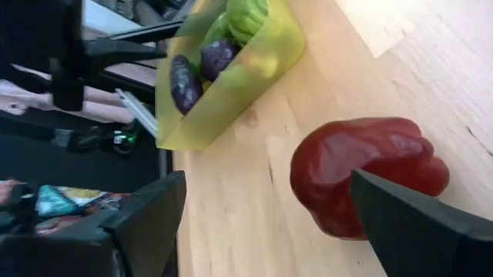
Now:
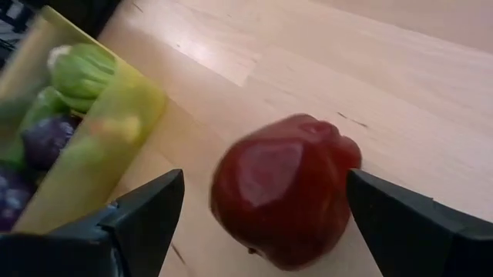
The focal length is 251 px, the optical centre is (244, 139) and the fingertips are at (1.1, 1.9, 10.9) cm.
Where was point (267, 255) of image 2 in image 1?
[313, 217]
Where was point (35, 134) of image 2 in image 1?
[208, 53]
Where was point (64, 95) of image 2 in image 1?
[230, 25]
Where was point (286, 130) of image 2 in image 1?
[372, 131]
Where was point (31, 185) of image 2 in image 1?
[199, 88]
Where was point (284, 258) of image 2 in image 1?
[323, 224]
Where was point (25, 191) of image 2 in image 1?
[196, 93]
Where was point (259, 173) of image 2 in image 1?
[328, 160]
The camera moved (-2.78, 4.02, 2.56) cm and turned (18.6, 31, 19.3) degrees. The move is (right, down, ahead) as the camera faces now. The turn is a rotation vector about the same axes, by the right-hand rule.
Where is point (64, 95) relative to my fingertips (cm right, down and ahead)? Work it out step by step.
Same point in image 1: (230, 25)
Lens distortion: small
Corrected for the turn = (230, 25) rotated by (-18.6, -31, -19.3) degrees = (52, 136)
Disparity in y = 136 − 95 = 41 px
Pixels from centre = 136 − 139 = -3 px
Depth = (focal length × move down − pixels from centre × move ahead) ÷ disparity = (251 × 4.02 − (-3) × 2.56) ÷ 41 = (1009.02 − (-7.68)) ÷ 41 = 1016.7 ÷ 41 = 24.8 cm
Right of the camera ≈ -18.0 cm
Down from the camera ≈ -4.4 cm
Offset = (right, down, depth) − fingertips = (-18.0, -4.4, 24.8) − (1.1, 1.9, 10.9) = (-19.1, -6.3, 13.9) cm
Would the fingertips close on that exact spot? no
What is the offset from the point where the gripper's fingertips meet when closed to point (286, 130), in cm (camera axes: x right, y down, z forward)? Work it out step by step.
Same point in image 1: (372, 131)
Lens distortion: small
Corrected for the turn = (372, 131) rotated by (-18.6, -31, -19.3) degrees = (234, 194)
Disparity in y = 194 − 130 = 64 px
Pixels from centre = 194 − 139 = 55 px
Depth = (focal length × move down − pixels from centre × move ahead) ÷ disparity = (251 × 4.02 − 55 × 2.56) ÷ 64 = (1009.02 − 140.8) ÷ 64 = 868.22 ÷ 64 = 13.6 cm
Right of the camera = (x − centre x) × depth ÷ focal length = (286 − 244) × 13.6 ÷ 251 = 2.3 cm
Down from the camera = (y − centre y) × depth ÷ focal length = (130 − 139) × 13.6 ÷ 251 = -0.5 cm
Offset = (right, down, depth) − fingertips = (2.3, -0.5, 13.6) − (1.1, 1.9, 10.9) = (1.2, -2.4, 2.7) cm
Would the fingertips close on that exact spot? no
